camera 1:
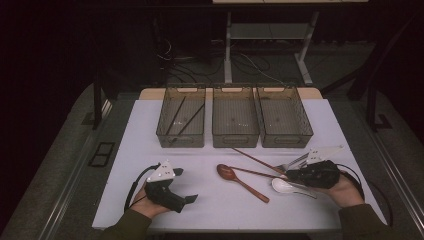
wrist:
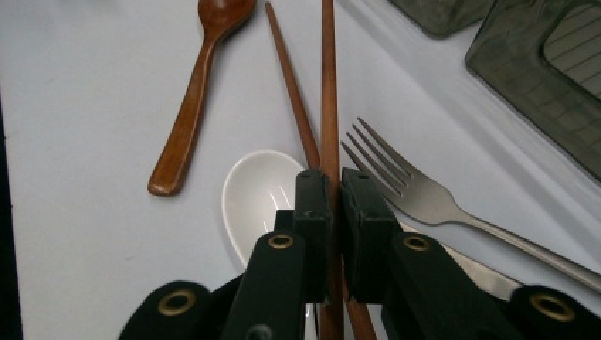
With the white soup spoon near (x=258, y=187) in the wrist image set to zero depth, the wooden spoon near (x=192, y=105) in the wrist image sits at 0.037 m.
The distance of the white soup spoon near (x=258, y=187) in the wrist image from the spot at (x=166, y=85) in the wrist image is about 0.106 m.
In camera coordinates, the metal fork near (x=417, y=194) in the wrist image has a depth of 0.147 m.
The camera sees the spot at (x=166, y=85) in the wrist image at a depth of 0.195 m.
